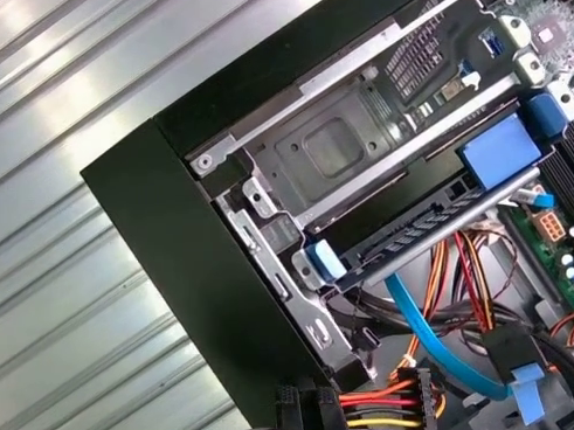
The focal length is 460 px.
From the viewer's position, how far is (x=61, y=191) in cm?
35.6

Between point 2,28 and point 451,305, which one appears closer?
point 451,305

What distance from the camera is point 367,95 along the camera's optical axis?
34.6cm

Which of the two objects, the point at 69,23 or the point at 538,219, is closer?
the point at 538,219

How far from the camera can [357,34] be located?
0.572ft

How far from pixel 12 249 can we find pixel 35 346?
7.8 centimetres

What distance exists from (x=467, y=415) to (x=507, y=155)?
192 mm

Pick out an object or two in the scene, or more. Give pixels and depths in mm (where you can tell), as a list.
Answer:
- open computer case [174, 236]: 176 mm
- disk [407, 229]: 195 mm
- blue data cable [427, 332]
- metal drive cage [337, 147]: 346 mm

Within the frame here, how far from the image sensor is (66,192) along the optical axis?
35.6 centimetres

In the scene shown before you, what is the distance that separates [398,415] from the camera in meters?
0.168

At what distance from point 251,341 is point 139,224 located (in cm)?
6.2

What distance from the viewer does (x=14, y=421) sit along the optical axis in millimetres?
354

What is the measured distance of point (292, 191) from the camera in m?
0.345

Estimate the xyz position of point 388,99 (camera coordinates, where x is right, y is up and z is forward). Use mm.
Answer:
(74, 84, 342)

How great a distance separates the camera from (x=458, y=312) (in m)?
0.285

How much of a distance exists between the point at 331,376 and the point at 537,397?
0.234 feet

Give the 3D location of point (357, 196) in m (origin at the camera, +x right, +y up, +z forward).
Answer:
(0.030, 0.008, 0.198)

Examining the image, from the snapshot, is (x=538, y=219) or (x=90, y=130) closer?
(x=538, y=219)
